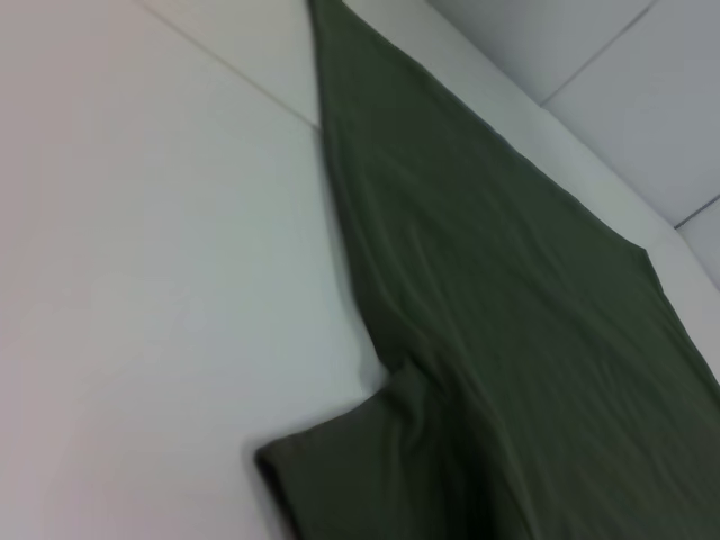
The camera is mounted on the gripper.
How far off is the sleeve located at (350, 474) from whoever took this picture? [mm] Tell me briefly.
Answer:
About 234 millimeters from the camera.
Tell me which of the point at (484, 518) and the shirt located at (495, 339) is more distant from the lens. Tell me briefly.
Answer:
The shirt located at (495, 339) is further.
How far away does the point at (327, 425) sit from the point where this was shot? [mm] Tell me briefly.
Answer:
242 millimeters from the camera.
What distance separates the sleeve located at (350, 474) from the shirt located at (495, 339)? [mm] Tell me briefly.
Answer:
Looks like 181 millimeters.
